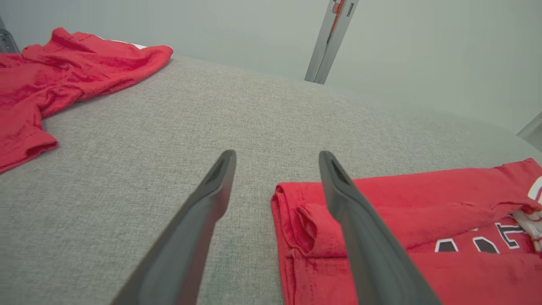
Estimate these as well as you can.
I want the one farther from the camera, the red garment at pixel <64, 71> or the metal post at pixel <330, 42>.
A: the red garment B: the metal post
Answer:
B: the metal post
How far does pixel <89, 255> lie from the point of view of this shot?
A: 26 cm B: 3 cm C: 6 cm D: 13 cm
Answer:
D: 13 cm
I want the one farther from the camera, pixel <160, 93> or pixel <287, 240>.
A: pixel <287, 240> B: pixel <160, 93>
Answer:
B: pixel <160, 93>
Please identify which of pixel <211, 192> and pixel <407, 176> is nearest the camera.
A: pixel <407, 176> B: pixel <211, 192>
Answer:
B: pixel <211, 192>
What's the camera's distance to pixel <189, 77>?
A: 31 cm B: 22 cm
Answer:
A: 31 cm
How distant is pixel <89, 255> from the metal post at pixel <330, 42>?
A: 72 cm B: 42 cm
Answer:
A: 72 cm
